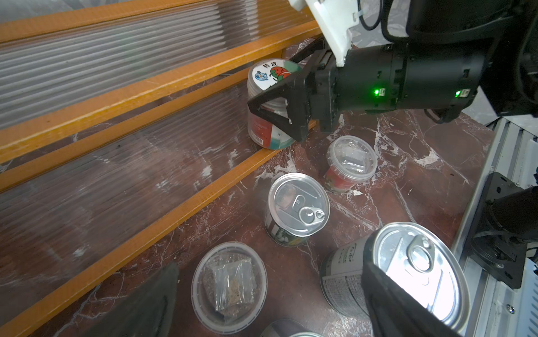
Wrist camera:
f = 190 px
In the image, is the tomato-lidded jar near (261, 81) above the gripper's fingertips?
Yes.
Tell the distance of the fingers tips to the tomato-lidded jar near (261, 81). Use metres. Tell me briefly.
Close to 0.198 metres.
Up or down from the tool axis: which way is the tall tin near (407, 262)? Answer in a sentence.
Move the gripper down.
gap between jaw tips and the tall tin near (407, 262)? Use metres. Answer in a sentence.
It's 0.130 metres.
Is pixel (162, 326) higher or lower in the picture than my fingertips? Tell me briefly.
In the picture, pixel (162, 326) appears lower than the fingertips.
